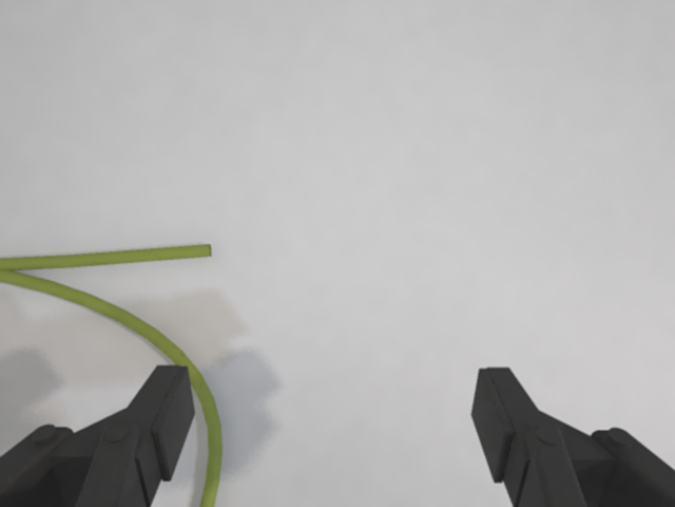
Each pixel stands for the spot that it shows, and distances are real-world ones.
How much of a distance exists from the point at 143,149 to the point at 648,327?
226mm

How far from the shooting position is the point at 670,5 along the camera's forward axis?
23.2 cm

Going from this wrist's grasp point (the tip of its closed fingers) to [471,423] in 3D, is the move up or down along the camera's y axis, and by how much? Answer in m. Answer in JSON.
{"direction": "down", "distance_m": 0.031}

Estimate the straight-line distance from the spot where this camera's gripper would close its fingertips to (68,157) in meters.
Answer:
0.155

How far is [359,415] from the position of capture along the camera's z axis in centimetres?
18.8

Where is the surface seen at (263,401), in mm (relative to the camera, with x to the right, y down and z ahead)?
(-29, 58, 187)

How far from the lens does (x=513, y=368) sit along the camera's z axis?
19.5cm

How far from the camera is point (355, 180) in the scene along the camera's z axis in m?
0.207

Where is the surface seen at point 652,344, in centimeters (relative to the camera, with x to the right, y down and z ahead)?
(13.1, 3.8, 19.9)

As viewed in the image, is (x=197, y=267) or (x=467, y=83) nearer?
(x=197, y=267)

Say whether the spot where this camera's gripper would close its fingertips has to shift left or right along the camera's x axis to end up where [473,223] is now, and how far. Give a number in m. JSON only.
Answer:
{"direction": "right", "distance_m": 0.059}

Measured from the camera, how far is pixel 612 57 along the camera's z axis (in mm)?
225

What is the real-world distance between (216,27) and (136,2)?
0.038m

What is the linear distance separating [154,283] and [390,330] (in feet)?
0.320

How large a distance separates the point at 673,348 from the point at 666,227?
0.052 m

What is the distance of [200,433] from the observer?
18.4 centimetres

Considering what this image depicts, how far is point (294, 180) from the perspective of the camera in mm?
205

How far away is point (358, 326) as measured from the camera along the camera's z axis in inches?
7.66

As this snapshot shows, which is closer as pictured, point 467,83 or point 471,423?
point 471,423

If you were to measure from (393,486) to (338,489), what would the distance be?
0.021 metres

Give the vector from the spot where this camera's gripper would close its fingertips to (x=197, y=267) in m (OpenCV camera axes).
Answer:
(-0.056, -0.031, 0.068)

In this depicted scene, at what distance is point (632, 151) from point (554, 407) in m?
0.119

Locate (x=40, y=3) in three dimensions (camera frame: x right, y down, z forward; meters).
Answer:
(-0.133, -0.112, 0.215)

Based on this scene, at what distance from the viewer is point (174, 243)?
19.7 centimetres
